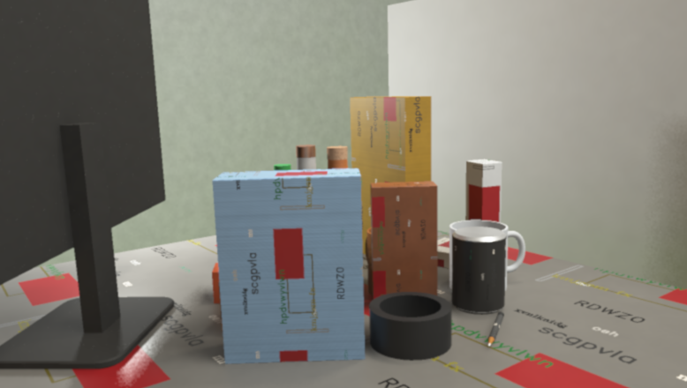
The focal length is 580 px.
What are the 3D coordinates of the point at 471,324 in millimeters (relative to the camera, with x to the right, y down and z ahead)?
(170, 174, 779)

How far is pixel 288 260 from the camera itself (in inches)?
26.02

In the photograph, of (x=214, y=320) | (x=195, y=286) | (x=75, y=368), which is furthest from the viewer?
(x=195, y=286)

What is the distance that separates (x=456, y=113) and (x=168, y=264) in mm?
744

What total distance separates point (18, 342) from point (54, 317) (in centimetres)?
8.2

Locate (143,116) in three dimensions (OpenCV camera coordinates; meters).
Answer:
(-0.332, -0.128, 0.969)

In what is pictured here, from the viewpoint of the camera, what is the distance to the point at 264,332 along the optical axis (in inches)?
26.59

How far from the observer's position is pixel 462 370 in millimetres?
650

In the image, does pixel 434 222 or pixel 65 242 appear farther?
pixel 434 222

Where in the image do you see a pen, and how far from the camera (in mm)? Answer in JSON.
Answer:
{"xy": [495, 328], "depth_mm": 742}

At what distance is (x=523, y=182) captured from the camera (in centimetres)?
126.4

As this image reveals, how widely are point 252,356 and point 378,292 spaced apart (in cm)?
22.1

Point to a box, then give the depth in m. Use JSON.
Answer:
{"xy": [403, 237], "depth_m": 0.815}

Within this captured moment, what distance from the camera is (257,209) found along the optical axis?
0.65m

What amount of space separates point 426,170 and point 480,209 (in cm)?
11.1

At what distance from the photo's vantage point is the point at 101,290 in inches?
29.88

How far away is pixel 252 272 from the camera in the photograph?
66.2 cm

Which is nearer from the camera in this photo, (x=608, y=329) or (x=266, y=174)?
(x=266, y=174)

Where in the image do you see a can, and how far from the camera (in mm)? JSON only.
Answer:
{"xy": [479, 270], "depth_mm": 795}

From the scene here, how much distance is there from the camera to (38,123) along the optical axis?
2.200 feet
